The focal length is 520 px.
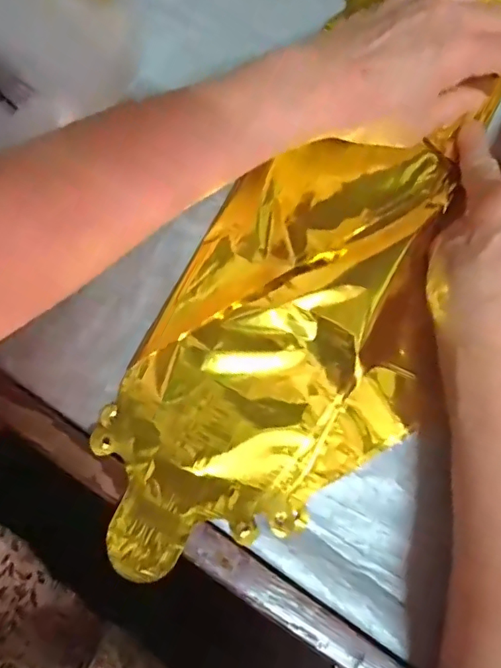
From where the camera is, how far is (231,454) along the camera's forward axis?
1.010ft

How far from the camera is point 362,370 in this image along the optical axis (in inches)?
12.59

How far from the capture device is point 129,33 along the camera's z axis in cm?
33.3

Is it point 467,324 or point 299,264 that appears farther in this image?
point 299,264

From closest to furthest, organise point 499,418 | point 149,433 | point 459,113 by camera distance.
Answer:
point 499,418 → point 149,433 → point 459,113

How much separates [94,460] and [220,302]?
116 mm

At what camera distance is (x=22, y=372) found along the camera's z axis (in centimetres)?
29.7

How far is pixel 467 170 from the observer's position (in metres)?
0.321

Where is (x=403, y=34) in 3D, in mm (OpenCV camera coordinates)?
(86, -169, 282)

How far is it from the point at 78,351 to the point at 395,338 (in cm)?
19.4

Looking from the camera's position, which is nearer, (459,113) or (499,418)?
(499,418)

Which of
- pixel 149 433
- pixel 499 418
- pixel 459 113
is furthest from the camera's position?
pixel 459 113

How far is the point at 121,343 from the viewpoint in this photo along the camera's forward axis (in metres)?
0.313

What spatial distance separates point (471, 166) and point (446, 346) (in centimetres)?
11.6

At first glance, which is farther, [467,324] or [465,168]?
[465,168]

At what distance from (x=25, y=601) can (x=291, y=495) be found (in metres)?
0.166

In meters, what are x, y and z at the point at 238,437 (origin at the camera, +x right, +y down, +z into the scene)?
(-0.008, 0.060, 0.311)

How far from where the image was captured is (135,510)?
288mm

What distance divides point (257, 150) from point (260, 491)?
0.191m

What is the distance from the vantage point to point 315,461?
31.5 cm

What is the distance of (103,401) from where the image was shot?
303 millimetres

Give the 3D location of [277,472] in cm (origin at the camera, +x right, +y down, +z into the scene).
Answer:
(1.5, 8.0, 31.1)

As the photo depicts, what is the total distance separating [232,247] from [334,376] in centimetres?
10.1
